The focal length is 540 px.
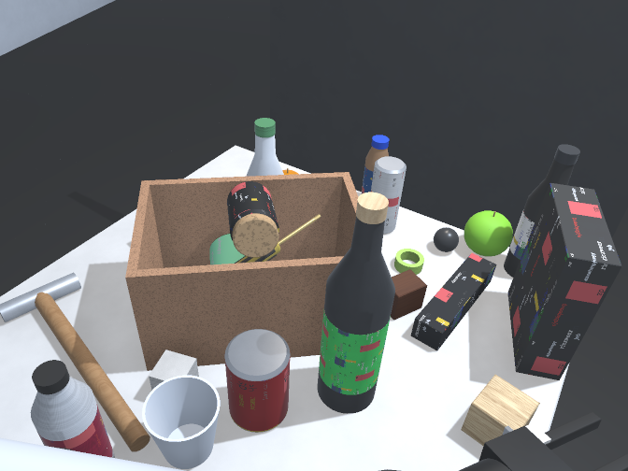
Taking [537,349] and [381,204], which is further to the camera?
[537,349]

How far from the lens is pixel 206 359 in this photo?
0.717 m

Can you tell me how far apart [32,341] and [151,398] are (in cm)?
25.7

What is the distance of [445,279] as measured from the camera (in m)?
0.882

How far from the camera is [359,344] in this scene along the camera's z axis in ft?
1.951

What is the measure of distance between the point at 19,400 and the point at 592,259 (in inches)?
27.86

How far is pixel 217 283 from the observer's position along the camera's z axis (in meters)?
0.635

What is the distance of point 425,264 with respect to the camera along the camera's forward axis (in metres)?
0.910

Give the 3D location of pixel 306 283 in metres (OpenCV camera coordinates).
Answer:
(-0.008, 0.059, 0.658)

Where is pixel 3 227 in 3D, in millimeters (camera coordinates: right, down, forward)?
(-1150, -29, 1989)

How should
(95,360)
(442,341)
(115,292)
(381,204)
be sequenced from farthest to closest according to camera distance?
(115,292) > (442,341) > (95,360) > (381,204)

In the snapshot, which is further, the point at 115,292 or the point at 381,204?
the point at 115,292

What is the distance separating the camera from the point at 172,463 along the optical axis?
0.607 metres

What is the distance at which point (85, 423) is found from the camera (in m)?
0.531

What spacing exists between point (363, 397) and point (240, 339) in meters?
0.171

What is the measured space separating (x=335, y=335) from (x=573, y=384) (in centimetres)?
125.2

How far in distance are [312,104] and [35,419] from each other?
878 mm

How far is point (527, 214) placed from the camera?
2.720 feet

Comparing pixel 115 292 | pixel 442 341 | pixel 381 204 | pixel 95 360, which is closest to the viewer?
pixel 381 204

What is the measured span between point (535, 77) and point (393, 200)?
0.326 metres

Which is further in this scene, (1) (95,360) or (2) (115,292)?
(2) (115,292)

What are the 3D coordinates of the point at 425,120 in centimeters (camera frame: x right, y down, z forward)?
(22.4, -23.2, 108.1)

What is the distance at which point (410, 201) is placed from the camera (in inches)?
47.43
